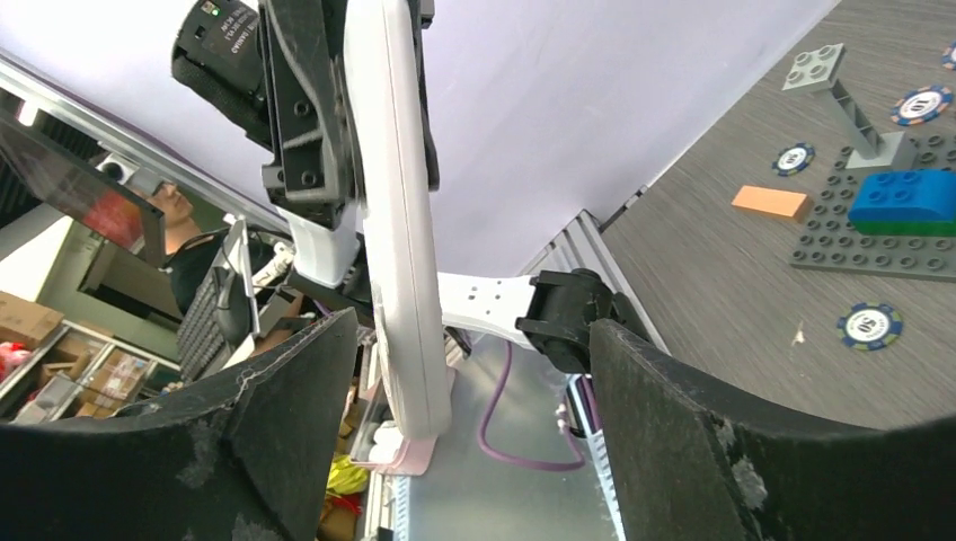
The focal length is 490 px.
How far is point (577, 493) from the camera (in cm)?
49.7
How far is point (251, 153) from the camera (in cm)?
67.7
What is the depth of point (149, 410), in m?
0.078
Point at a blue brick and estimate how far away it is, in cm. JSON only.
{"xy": [904, 196], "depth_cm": 34.3}
